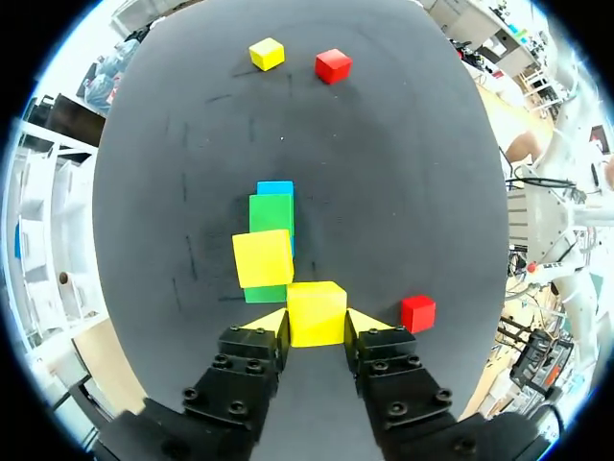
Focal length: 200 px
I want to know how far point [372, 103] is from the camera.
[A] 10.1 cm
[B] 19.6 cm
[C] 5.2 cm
B
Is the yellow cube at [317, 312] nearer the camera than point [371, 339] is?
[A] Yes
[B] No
B
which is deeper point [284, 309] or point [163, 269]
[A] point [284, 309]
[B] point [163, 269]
B
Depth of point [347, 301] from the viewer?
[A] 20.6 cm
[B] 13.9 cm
A
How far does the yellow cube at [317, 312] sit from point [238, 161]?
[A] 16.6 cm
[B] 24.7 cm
A
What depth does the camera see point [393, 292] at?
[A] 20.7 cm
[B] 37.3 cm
A
